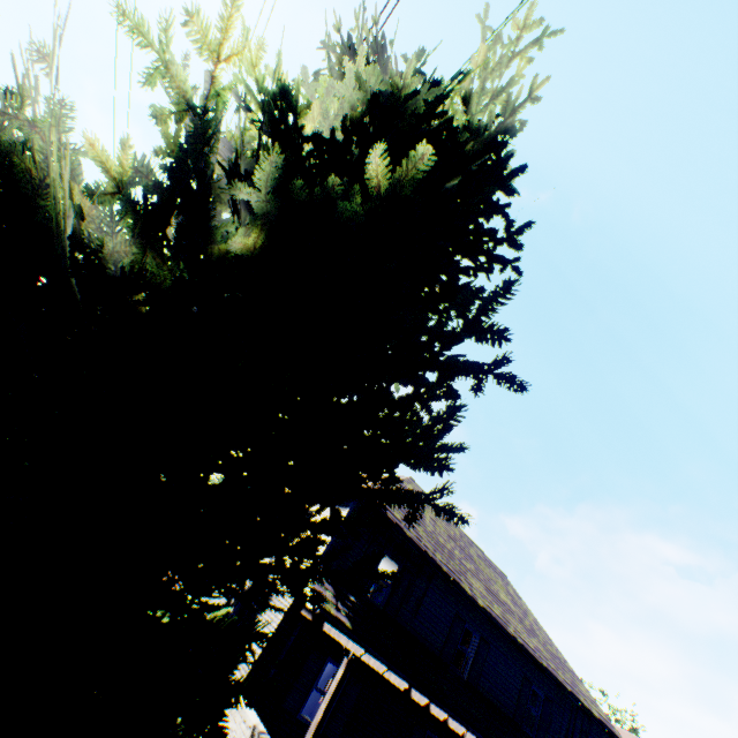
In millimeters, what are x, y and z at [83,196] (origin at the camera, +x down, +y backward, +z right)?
(-657, -1406, -1088)

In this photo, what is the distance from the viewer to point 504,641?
50.9 feet

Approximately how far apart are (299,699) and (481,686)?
26.2ft

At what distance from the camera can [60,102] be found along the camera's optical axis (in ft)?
4.30

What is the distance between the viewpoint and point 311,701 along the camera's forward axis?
1636cm

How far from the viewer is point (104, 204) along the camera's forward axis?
1393mm

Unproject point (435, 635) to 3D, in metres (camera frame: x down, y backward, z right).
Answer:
(9.86, -13.62, 2.45)

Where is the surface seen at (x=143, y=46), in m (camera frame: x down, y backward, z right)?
(-1.04, -1.19, -0.73)

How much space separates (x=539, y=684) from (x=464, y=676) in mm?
4859

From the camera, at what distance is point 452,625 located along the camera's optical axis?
14125mm

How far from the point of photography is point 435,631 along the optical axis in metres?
13.7

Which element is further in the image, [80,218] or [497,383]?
[497,383]

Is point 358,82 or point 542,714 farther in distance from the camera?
point 542,714

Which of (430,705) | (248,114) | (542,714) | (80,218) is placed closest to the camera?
(80,218)

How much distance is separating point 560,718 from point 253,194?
24.0m

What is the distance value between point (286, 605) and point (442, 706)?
19.4 feet

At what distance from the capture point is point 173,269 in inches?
71.1

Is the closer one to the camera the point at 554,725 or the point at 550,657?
the point at 554,725

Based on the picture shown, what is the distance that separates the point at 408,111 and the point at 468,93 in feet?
4.75

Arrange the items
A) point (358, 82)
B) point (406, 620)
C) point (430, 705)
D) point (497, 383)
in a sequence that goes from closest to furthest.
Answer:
point (497, 383)
point (358, 82)
point (430, 705)
point (406, 620)

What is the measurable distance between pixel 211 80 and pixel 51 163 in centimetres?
76

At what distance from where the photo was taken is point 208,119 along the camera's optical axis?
1555mm

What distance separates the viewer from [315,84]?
2.20 metres
